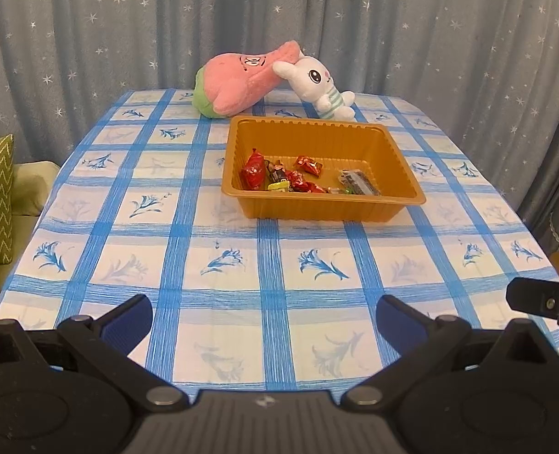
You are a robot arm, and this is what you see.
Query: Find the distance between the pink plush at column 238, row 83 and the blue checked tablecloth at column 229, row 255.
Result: 0.378 metres
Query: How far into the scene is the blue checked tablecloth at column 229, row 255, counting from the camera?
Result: 0.418 metres
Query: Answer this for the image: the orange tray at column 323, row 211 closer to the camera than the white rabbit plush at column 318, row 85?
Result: yes
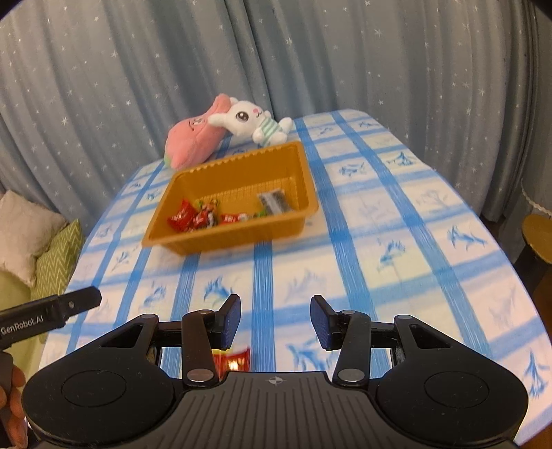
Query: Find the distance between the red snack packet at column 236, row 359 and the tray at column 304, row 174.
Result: 0.273 metres
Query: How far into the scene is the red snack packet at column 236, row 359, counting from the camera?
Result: 0.247 metres
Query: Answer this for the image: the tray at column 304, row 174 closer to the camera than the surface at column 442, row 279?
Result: no
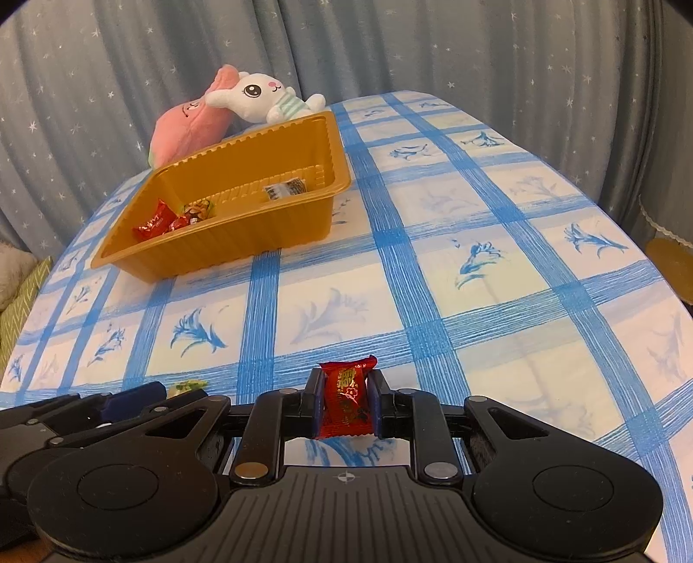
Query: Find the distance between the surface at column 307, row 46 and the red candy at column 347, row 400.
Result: 0.766 metres
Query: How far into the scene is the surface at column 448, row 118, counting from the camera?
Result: 0.456 metres
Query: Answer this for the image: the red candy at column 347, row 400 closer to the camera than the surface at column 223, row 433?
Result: no
